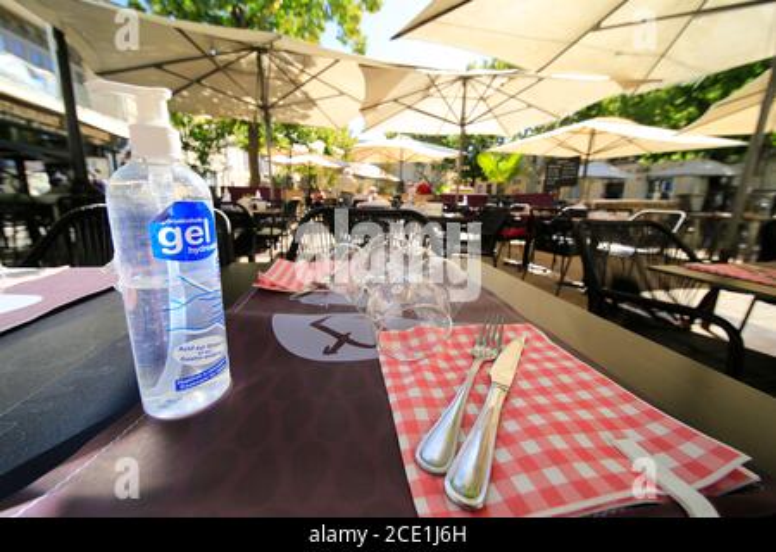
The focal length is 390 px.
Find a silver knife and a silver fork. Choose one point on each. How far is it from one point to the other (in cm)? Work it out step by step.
Silver knife: pixel (483, 435), depth ≈ 27.5 cm
Silver fork: pixel (454, 413), depth ≈ 29.9 cm
Offset across the image ≈ 1.8 cm
Depth offset = 29.9 − 27.5 = 2.4 cm
Total distance = √(offset across the image² + depth offset²) = √(1.8² + 2.4²) = 3.0 cm
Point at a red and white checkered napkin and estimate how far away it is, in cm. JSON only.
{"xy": [549, 432], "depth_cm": 29.1}
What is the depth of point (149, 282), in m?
0.311
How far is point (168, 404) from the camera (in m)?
0.304
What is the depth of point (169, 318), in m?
0.300
